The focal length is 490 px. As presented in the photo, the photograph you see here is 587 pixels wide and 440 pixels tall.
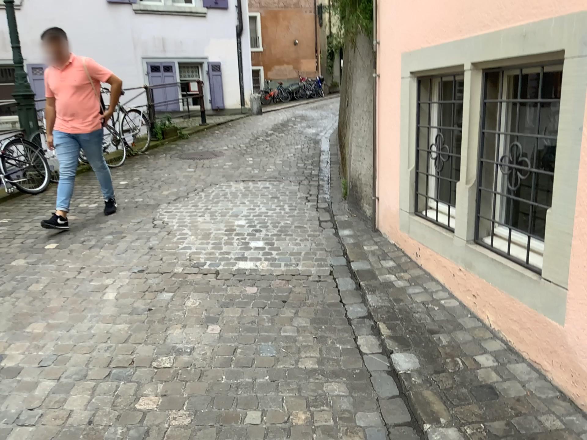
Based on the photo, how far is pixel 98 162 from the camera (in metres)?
4.57

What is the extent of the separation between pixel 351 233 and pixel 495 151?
4.66 feet

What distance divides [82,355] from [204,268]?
3.51 ft

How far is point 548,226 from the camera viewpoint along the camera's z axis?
1970mm

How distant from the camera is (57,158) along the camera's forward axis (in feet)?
14.0

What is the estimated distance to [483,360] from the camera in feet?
7.18

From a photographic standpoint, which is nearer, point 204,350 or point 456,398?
point 456,398

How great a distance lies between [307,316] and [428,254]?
90cm

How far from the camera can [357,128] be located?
4.22 metres

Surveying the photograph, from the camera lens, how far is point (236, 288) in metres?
3.03

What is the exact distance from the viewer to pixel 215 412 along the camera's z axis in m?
2.02

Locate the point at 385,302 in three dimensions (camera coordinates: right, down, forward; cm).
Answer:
(54, 46, 274)

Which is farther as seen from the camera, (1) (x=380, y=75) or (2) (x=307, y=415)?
(1) (x=380, y=75)

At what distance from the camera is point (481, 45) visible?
7.42 feet

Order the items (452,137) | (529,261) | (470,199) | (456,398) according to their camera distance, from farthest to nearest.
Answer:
(452,137) → (470,199) → (529,261) → (456,398)

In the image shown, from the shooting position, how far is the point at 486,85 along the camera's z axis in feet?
8.18

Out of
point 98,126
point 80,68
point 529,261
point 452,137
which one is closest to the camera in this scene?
point 529,261

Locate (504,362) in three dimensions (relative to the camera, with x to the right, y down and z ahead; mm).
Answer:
(956, 628, 2158)

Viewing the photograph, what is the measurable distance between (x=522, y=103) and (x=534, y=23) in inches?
13.2

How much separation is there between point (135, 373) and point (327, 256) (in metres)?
1.58

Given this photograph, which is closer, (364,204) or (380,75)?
(380,75)

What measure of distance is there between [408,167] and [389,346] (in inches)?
53.0

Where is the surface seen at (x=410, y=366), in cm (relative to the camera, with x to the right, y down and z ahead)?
(54, 65, 217)
